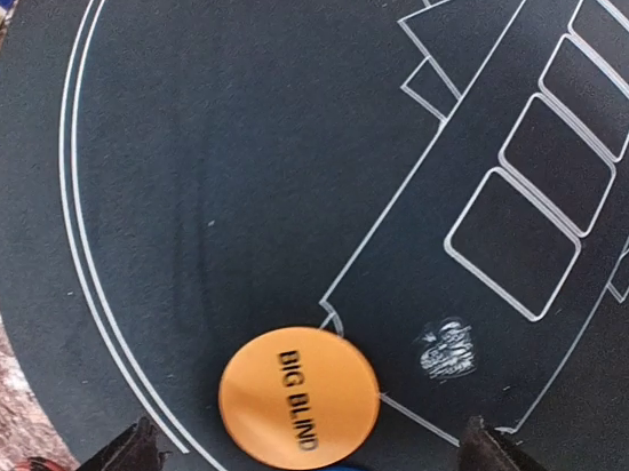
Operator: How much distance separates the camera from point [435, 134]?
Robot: About 11.8 cm.
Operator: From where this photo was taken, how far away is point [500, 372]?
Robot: About 11.7 cm.
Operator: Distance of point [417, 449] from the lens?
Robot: About 11.6 cm.
